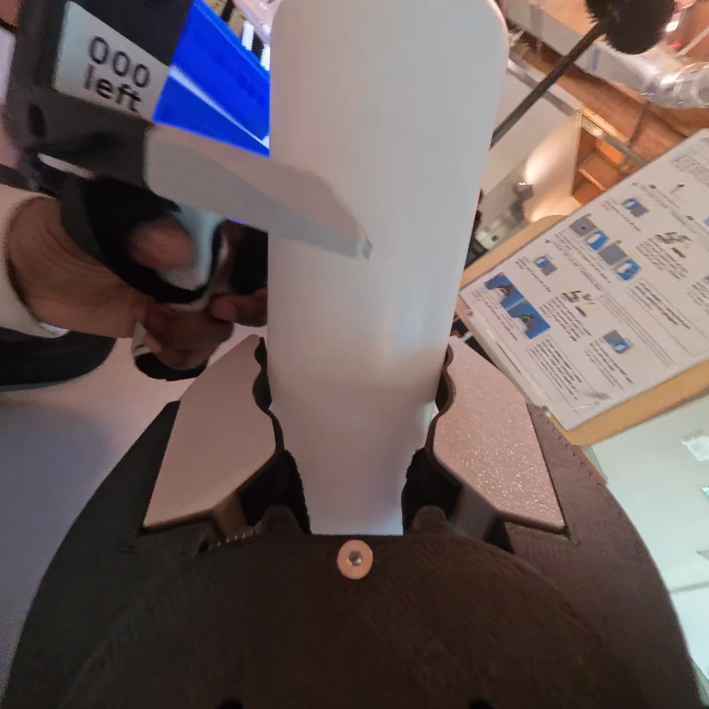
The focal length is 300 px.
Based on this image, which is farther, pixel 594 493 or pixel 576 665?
pixel 594 493

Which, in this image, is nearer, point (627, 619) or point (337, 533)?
point (627, 619)

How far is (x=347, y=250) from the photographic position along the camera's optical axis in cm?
6.9

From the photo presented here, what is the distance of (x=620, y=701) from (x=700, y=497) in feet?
17.076

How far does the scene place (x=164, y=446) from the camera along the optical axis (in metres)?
0.074

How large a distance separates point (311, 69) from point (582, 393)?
0.541 meters

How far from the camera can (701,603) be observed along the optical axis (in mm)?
3252

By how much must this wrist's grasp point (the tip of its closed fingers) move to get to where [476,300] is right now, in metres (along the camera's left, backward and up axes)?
(-0.217, -0.381, 0.087)

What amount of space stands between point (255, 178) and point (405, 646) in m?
0.088

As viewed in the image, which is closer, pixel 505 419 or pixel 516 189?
pixel 505 419

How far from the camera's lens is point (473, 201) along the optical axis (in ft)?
0.289

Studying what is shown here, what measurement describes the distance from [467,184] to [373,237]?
0.102 feet

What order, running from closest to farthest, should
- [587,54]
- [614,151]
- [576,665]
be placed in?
[576,665] < [587,54] < [614,151]

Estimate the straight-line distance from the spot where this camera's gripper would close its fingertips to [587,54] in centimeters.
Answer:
410.8

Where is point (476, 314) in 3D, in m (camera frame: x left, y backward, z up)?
(-0.213, -0.522, 0.070)

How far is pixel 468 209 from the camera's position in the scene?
8.6cm

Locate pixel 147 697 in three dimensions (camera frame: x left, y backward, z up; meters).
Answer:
(0.026, -0.037, -0.043)

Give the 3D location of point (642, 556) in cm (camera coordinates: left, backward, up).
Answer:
(-5.3, -5.5, -3.7)

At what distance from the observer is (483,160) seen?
8.4 centimetres

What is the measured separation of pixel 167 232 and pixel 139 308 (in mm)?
70

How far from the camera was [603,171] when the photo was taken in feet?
16.127

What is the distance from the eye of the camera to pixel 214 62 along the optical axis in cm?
60.6

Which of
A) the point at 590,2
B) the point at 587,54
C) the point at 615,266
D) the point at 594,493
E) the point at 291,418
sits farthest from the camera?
the point at 587,54

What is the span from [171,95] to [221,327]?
0.385 m

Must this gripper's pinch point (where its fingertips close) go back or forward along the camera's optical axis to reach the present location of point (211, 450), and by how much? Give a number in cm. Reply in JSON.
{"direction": "back", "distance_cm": 7.1}

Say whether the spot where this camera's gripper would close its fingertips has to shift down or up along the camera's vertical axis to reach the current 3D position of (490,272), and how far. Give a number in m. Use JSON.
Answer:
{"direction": "up", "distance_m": 0.136}

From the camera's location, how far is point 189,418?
8.2 centimetres
